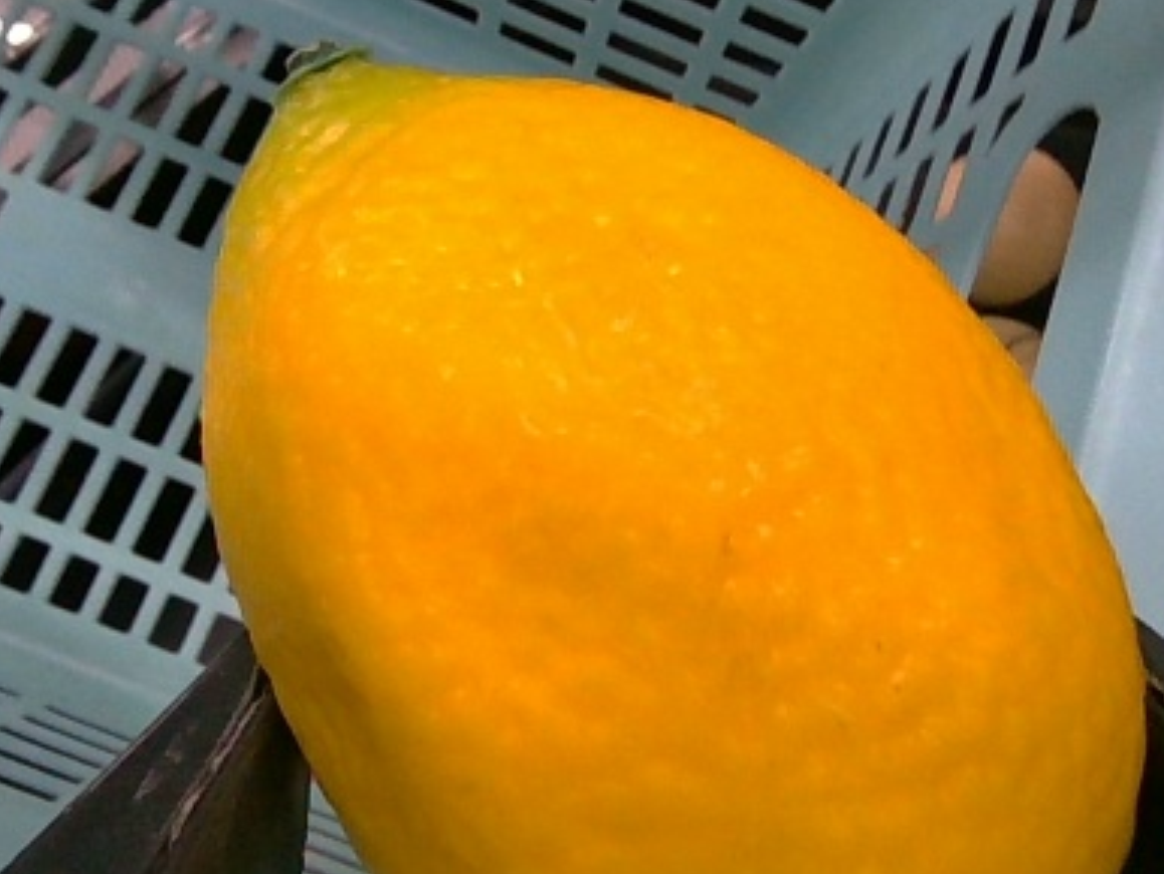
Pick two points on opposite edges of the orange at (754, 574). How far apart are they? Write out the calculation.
Real size ~ 5.9 cm
Edges: (230, 574), (1117, 574)
Size in pixels = 1117 - 230 = 887 px
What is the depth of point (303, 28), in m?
0.340
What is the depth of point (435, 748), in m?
0.068
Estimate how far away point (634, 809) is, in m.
0.066
